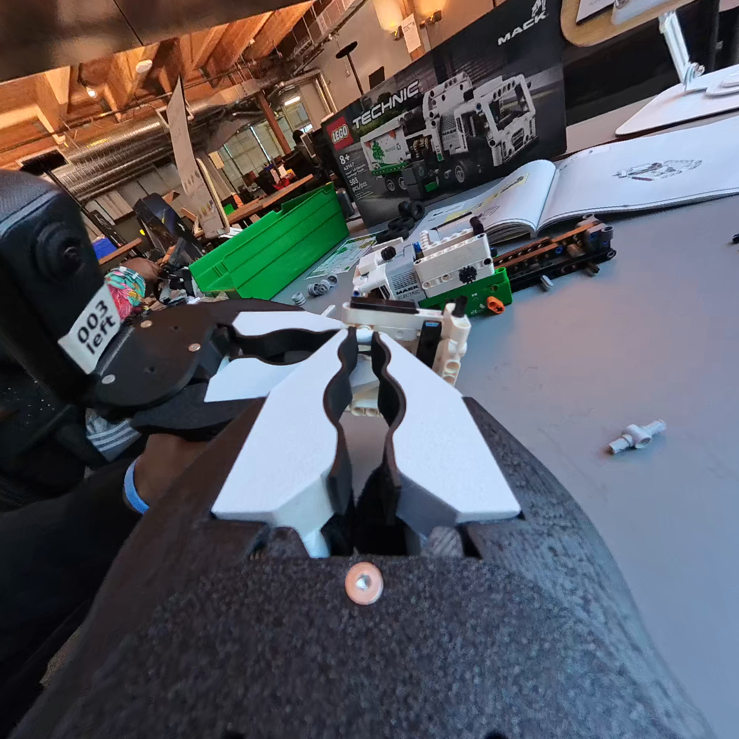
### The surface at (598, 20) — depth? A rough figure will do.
0.35 m.

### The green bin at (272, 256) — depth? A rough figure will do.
0.56 m.

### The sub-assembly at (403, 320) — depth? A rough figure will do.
0.15 m.

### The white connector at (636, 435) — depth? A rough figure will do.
0.14 m.

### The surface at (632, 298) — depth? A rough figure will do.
0.21 m.

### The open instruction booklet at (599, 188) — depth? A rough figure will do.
0.31 m.

